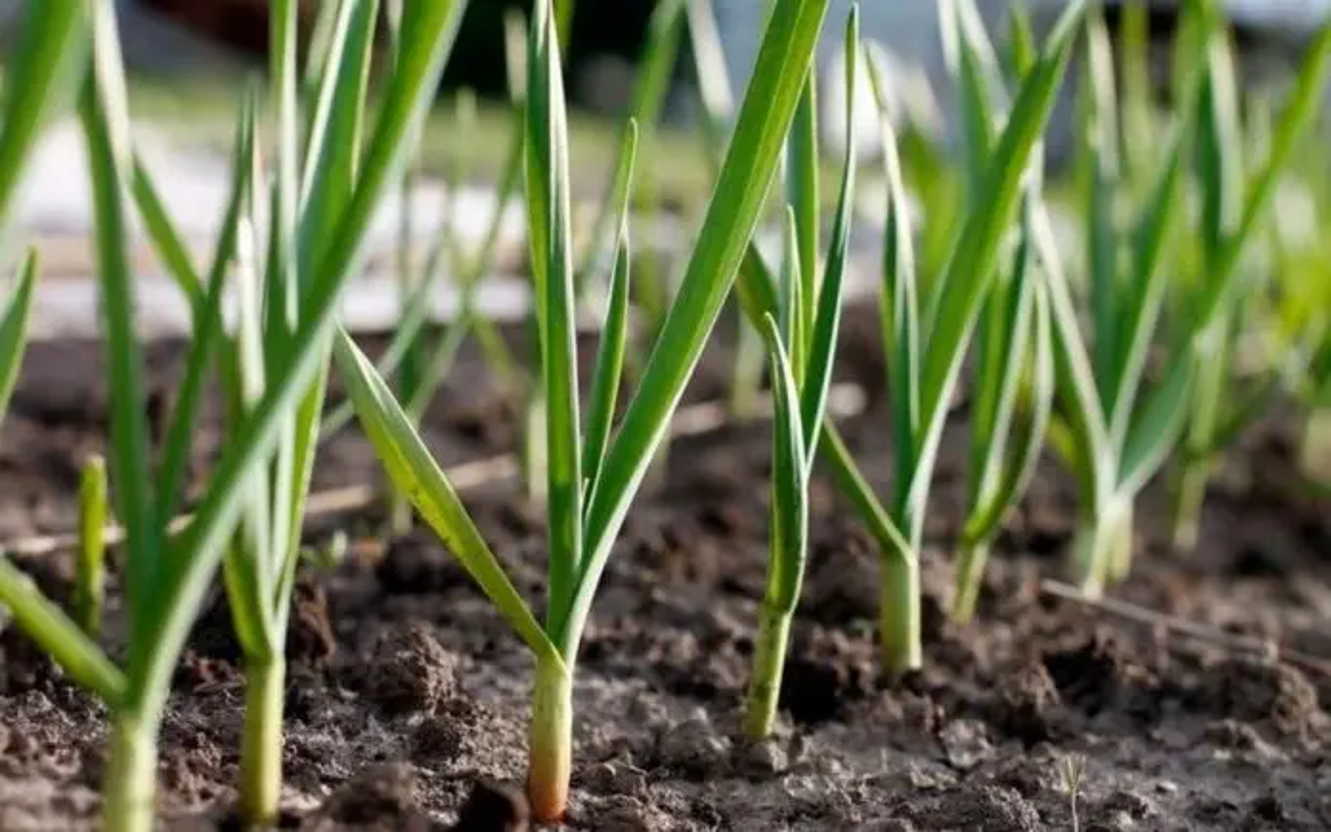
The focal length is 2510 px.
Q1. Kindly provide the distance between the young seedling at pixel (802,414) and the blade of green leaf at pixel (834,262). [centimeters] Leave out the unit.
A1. 4.2

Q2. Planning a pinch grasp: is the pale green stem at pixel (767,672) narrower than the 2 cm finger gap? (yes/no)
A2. yes

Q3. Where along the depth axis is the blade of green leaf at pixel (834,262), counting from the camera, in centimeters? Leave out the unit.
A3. 68.0

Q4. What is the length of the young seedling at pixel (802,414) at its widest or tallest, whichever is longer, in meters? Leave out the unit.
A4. 0.198

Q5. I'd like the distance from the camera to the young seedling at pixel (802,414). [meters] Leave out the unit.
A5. 0.676

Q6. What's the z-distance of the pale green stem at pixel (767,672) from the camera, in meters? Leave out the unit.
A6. 0.704

